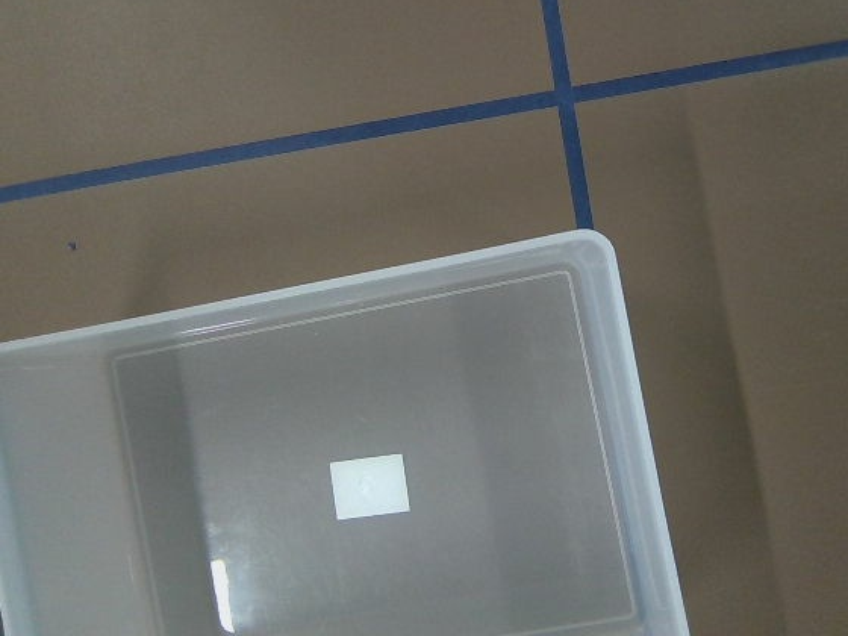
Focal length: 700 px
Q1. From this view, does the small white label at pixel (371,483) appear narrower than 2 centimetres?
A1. No.

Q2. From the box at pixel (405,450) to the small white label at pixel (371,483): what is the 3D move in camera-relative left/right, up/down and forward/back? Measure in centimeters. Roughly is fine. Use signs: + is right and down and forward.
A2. -2, 2, 0

